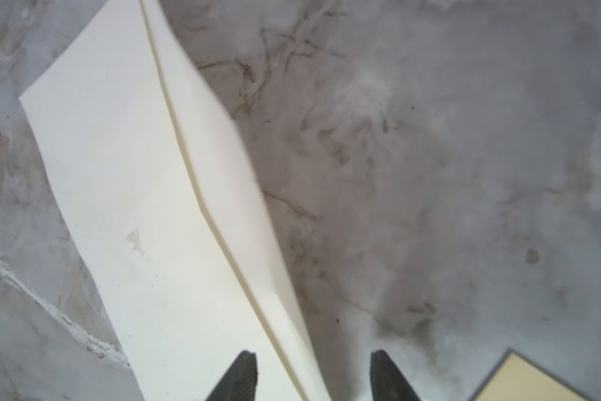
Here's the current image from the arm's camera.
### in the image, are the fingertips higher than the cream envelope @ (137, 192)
No.

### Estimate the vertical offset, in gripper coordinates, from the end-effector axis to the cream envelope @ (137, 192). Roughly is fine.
Move 4 cm up.

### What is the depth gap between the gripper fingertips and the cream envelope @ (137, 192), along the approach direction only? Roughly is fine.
7 cm.

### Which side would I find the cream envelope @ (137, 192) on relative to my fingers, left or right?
Confirmed: left.

